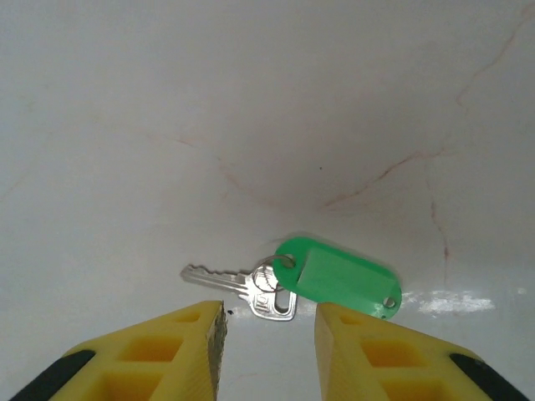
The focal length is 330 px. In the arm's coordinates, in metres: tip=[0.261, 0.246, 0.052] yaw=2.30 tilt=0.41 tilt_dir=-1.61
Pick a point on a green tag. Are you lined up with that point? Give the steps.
Green tag: pixel (338, 276)
Spot straight below the gripper: (297, 271)
Gap right in the picture ≈ 0.016 m
Gap up in the picture ≈ -0.001 m
Picture right, in the arm's axes = (cos(yaw), sin(yaw)) = (cos(2.30), sin(2.30)) = (-0.666, 0.746)
Picture up, in the arm's axes = (-sin(yaw), cos(yaw)) = (-0.746, -0.666)
Move = gap right × picture right + gap up × picture up = 0.016 × (-0.666, 0.746) + (-0.001) × (-0.746, -0.666) = (-0.010, 0.013) m
Goal = tip + move = (0.261, 0.246) + (-0.010, 0.013) = (0.251, 0.259) m
Distance to move = √((-0.010)² + 0.013²) = 0.016 m
Lined up (within 0.02 m)? 0.016 < 0.02, so yes
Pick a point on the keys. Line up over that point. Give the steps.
Keys: pixel (251, 286)
Spot straight below the gripper: (297, 271)
Gap right in the picture ≈ -0.020 m
Gap up in the picture ≈ -0.010 m
Picture right, in the arm's axes = (cos(yaw), sin(yaw)) = (cos(2.30), sin(2.30)) = (-0.666, 0.746)
Picture up, in the arm's axes = (-sin(yaw), cos(yaw)) = (-0.746, -0.666)
Move = gap right × picture right + gap up × picture up = -0.020 × (-0.666, 0.746) + (-0.010) × (-0.746, -0.666) = (0.021, -0.008) m
Goal = tip + move = (0.261, 0.246) + (0.021, -0.008) = (0.282, 0.238) m
Distance to move = √(0.021² + (-0.008)²) = 0.022 m
Already lined up (within 0.02 m)? 0.022 ≥ 0.02, so no
